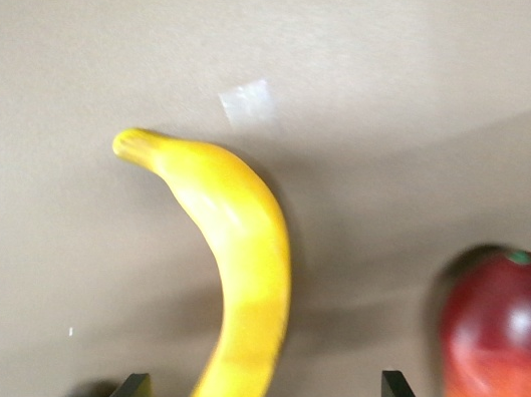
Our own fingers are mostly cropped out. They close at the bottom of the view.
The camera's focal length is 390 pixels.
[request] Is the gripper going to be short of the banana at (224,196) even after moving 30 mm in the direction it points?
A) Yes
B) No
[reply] B
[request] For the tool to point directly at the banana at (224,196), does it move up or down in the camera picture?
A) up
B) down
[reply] A
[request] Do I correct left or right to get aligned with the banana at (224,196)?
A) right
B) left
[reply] B
